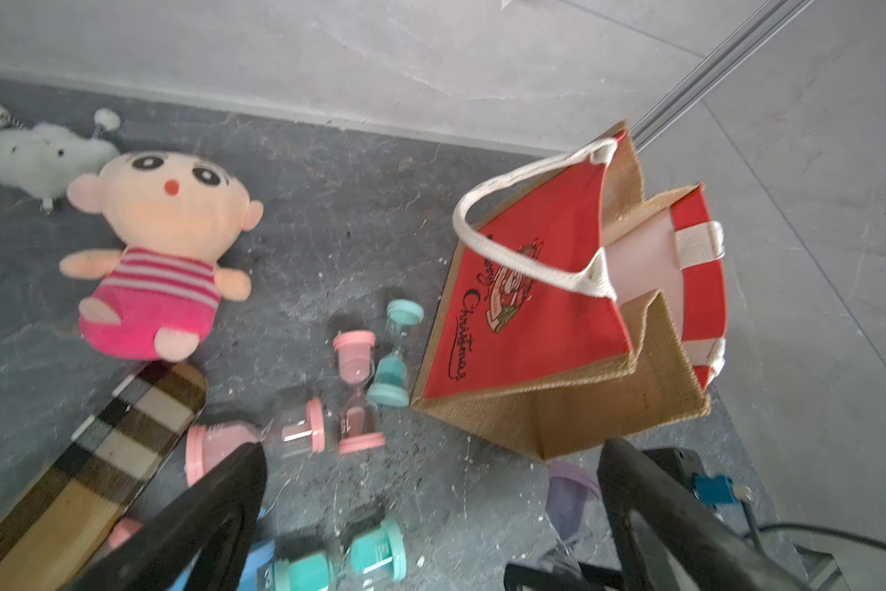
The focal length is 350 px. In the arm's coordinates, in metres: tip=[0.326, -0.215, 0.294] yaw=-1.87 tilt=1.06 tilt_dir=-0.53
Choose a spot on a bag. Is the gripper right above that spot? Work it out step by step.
Bag: pixel (555, 366)
Spot straight below the gripper: (317, 485)
Offset right in the image ~ 0.135 m
Offset up in the image ~ 0.067 m
Image right, in the arm's axes = (cos(yaw), sin(yaw)) = (cos(-1.87), sin(-1.87)) = (-0.295, -0.956)
Image up, in the arm's axes = (-sin(yaw), cos(yaw)) = (0.956, -0.295)
Move = offset right * image right + offset up * image up = 0.135 * (-0.295, -0.956) + 0.067 * (0.956, -0.295) = (0.024, -0.149) m
Target = tip + move = (0.326, -0.215) + (0.024, -0.149) = (0.350, -0.364) m
Distance to move = sqrt(0.024**2 + (-0.149)**2) = 0.151 m
Lined up (within 0.02 m)? 0.151 >= 0.02, so no
